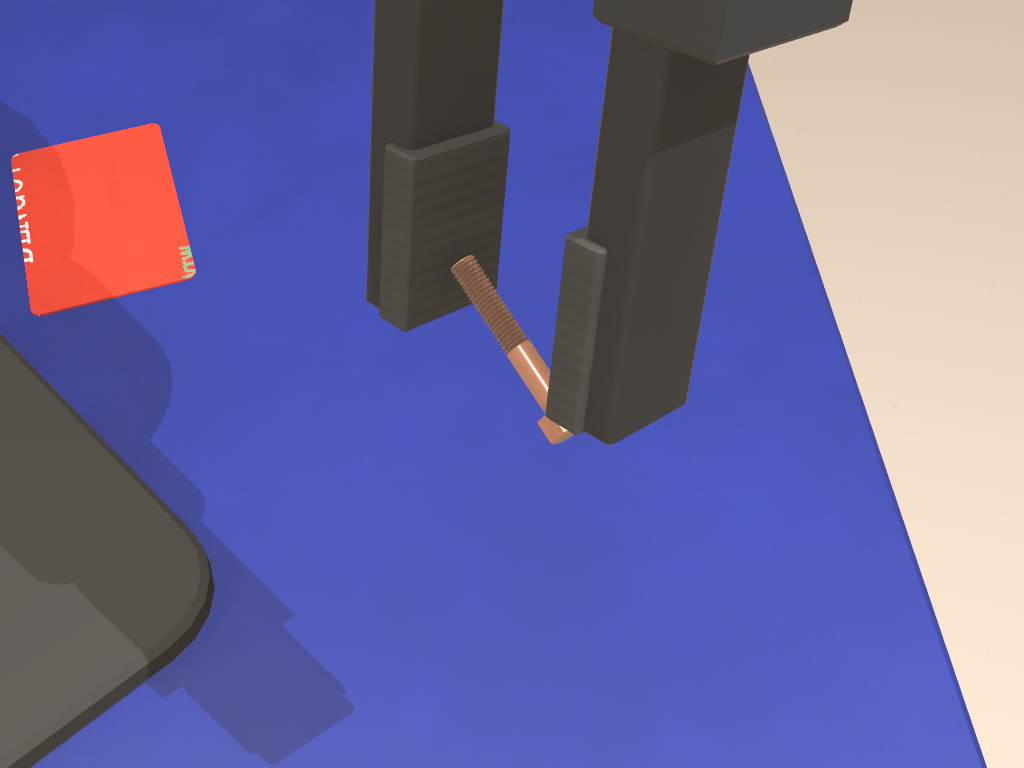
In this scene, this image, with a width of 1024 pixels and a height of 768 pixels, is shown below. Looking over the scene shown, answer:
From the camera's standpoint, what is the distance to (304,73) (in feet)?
1.705

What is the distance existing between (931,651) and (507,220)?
0.657 feet

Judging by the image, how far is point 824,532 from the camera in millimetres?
374

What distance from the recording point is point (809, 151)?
1.890m

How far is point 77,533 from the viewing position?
14.59 inches

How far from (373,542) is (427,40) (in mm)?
192

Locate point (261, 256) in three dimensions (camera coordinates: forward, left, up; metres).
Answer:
(0.454, 0.084, 0.043)

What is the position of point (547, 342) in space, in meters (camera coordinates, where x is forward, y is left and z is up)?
(0.424, -0.011, 0.013)

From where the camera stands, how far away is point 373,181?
0.762ft

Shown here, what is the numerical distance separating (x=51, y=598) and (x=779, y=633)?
0.627 feet

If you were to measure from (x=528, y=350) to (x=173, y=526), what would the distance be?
17.3cm

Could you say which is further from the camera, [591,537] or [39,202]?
[39,202]

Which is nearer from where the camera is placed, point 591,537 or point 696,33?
point 696,33

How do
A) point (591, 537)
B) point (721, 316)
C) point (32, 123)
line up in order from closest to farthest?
point (591, 537) → point (721, 316) → point (32, 123)

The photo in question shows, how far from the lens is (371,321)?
0.433m

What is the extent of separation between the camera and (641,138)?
18.7 cm

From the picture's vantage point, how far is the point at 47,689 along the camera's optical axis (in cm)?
34.0
